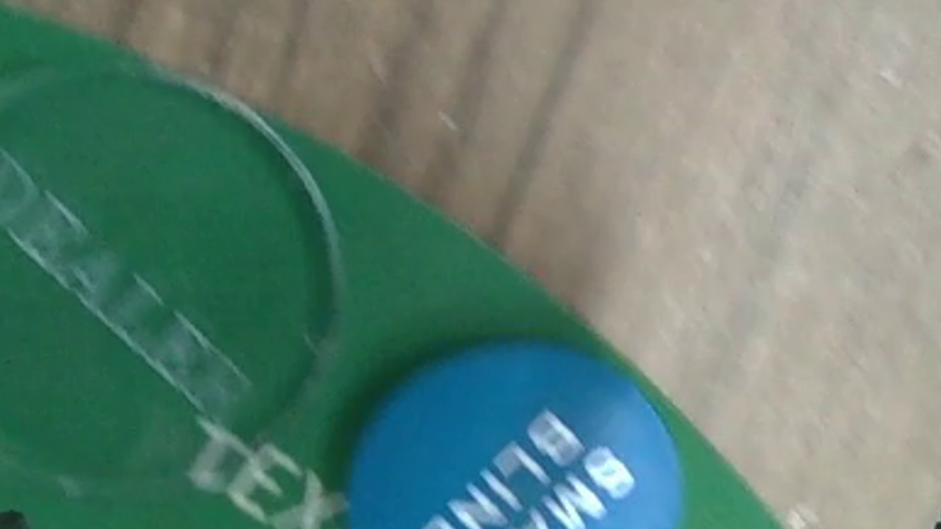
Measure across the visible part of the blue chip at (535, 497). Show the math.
Physical span ≈ 4.8 cm
Edges: (349, 497), (681, 497)
Apparent span = 681 - 349 = 332 px
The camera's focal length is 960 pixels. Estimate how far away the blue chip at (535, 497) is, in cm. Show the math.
Distance = focal length × physical span / apparent span = 960 × 4.8 / 332 = 13.9 cm
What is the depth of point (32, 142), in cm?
13.0
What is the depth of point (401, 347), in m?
0.141
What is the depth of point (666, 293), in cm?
14.5
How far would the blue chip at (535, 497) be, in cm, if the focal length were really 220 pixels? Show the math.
Distance = focal length × physical span / apparent span = 220 × 4.8 / 332 = 3.2 cm
